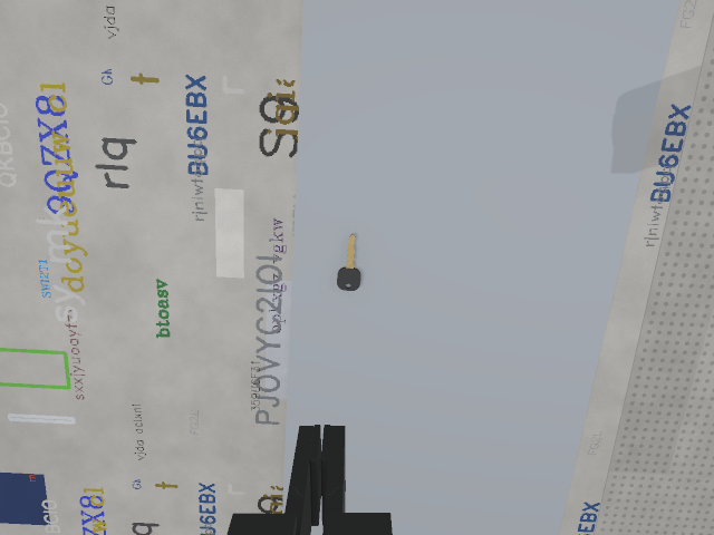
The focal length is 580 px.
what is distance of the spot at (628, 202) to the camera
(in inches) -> It's roughly 17.0 inches from the lens.
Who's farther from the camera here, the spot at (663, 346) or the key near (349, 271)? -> The spot at (663, 346), by depth.
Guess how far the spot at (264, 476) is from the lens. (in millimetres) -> Maybe 510 millimetres.
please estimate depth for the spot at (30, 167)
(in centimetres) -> Looks like 42.6 centimetres.
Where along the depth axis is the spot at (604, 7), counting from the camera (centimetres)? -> Close to 38.9 centimetres.
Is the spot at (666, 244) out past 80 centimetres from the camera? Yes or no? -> Yes
